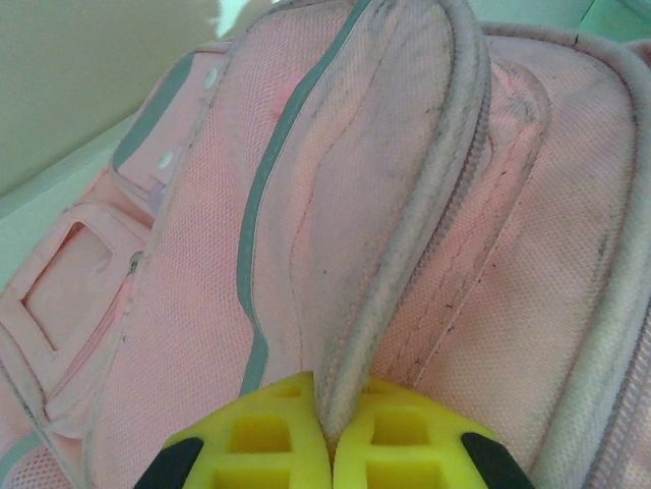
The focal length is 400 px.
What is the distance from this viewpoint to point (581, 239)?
7.7 centimetres

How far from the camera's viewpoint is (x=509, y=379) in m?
0.08

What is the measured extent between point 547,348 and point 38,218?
429 mm

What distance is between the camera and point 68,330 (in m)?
0.26

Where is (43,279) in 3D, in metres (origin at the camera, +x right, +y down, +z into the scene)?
(-0.199, 0.025, 0.279)

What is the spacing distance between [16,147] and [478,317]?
442 millimetres

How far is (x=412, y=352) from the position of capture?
85mm

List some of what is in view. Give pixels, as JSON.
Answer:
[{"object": "bag", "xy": [407, 234]}]

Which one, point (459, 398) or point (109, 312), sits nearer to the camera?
point (459, 398)

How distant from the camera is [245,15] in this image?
0.40 metres

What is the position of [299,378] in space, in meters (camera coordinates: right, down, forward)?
(-0.006, 0.029, 0.085)

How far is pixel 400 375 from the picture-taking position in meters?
0.09

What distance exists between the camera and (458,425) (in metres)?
0.07

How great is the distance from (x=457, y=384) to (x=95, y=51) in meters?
0.40

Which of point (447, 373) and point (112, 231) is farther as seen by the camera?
point (112, 231)

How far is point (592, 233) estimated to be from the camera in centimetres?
7.6

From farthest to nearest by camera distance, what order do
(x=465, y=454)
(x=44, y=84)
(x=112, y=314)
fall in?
(x=44, y=84) → (x=112, y=314) → (x=465, y=454)
